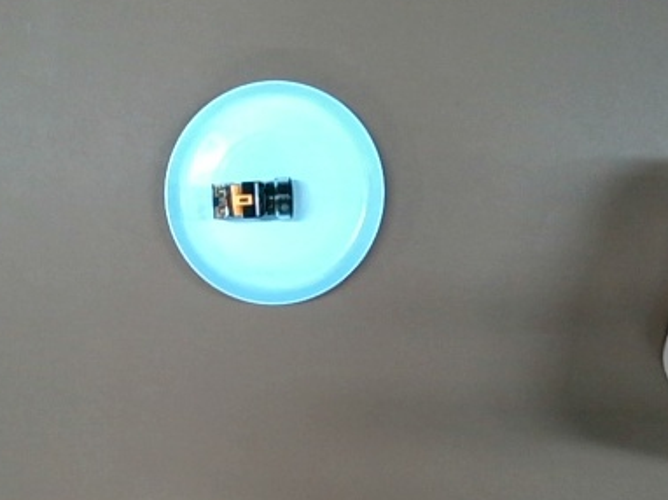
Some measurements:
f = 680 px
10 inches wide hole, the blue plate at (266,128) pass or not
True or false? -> true
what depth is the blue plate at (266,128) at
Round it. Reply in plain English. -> Looking through the camera, the blue plate at (266,128) is about 23 inches away.
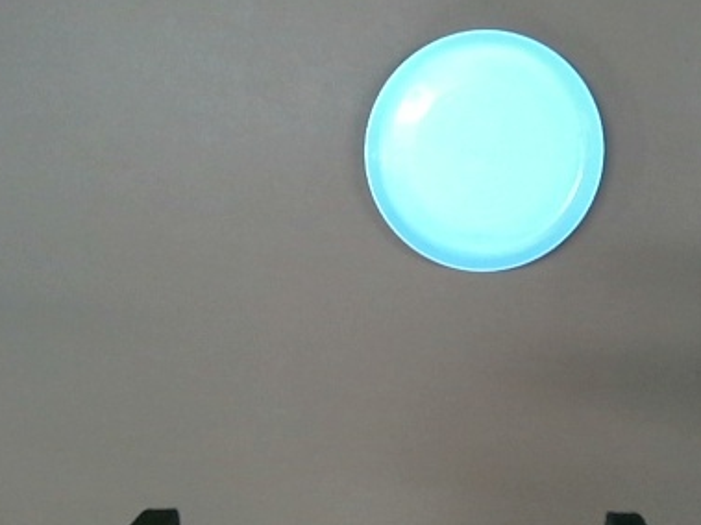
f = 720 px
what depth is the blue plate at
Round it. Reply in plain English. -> Looking through the camera, the blue plate is about 22 inches away.
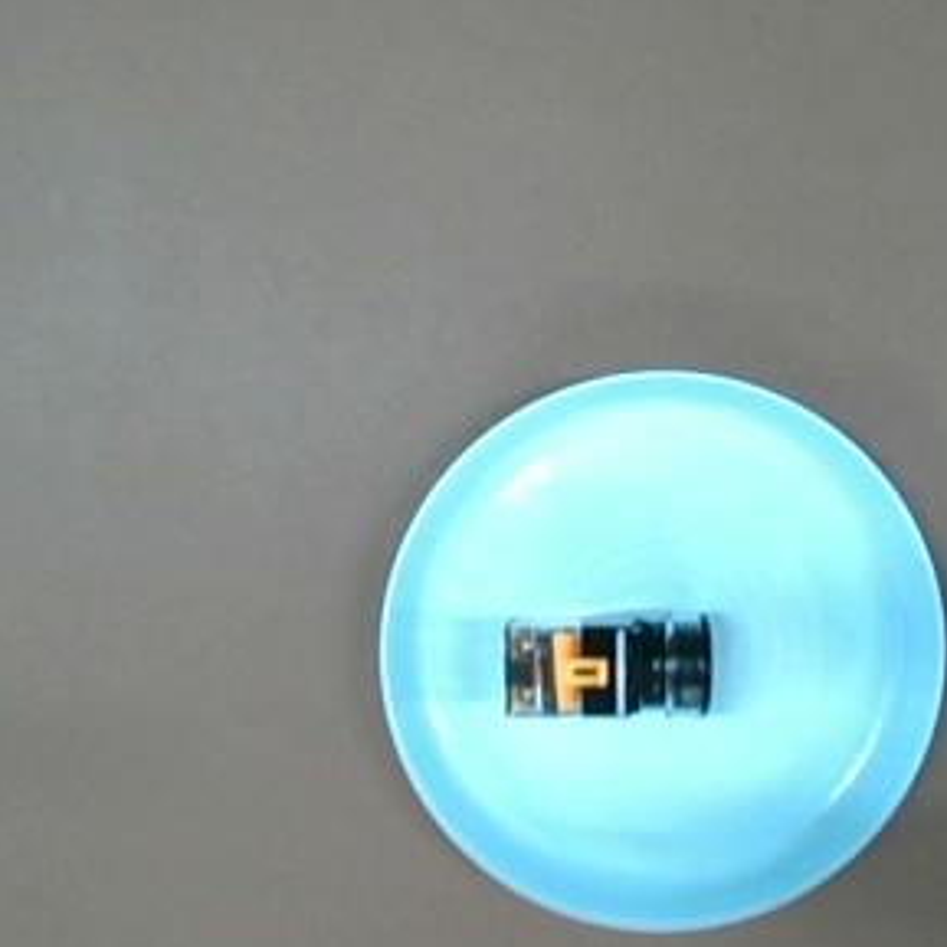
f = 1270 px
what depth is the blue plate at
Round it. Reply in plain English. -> Looking through the camera, the blue plate is about 17 inches away.
